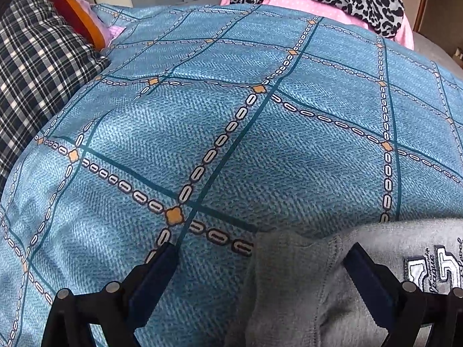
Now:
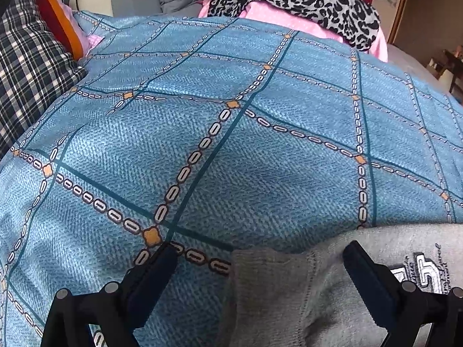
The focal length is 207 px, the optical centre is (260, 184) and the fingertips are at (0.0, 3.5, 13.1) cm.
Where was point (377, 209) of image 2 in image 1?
[402, 198]
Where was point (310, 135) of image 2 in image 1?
[336, 120]
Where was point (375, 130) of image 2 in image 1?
[401, 117]
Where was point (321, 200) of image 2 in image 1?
[346, 185]
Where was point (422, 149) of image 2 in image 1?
[448, 139]
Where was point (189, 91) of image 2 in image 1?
[215, 76]
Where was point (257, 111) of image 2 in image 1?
[284, 96]
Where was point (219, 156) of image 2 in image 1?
[246, 138]
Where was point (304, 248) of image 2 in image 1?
[327, 233]
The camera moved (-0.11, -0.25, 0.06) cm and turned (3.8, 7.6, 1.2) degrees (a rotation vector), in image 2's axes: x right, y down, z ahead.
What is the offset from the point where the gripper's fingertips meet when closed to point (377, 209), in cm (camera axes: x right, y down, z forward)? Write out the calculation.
Same point in image 1: (402, 198)
Lens distortion: too large to triangulate
Estimated depth ≈ 14.8 cm
Right of the camera ≈ 9.6 cm
Down from the camera ≈ 2.0 cm
Offset = (right, down, depth) − fingertips = (9.6, 2.0, 14.8) − (0.0, 3.5, 13.1) = (9.6, -1.5, 1.7) cm
Between the fingers? no
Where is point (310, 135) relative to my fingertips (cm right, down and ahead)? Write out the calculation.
Same point in image 1: (336, 120)
Lens distortion: small
With the camera's turn undone = (336, 120) rotated by (-3.8, -7.6, -1.2) degrees = (304, 136)
Shift in x = 304 − 310 = -6 px, too small to triangulate
Estimated depth ≈ 18.5 cm
Right of the camera ≈ 4.6 cm
Down from the camera ≈ -4.6 cm
Offset = (right, down, depth) − fingertips = (4.6, -4.6, 18.5) − (0.0, 3.5, 13.1) = (4.6, -8.1, 5.4) cm
Between the fingers? no
